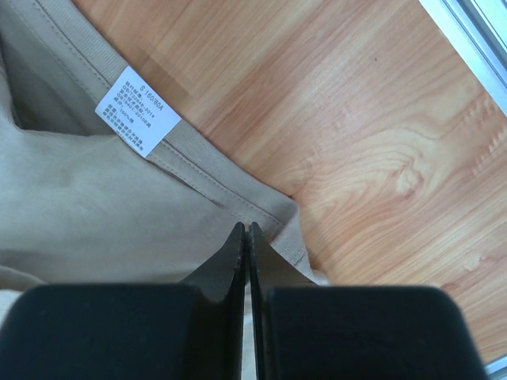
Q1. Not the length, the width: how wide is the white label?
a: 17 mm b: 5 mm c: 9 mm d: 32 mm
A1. d

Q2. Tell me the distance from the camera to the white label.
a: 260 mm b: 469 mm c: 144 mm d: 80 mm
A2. c

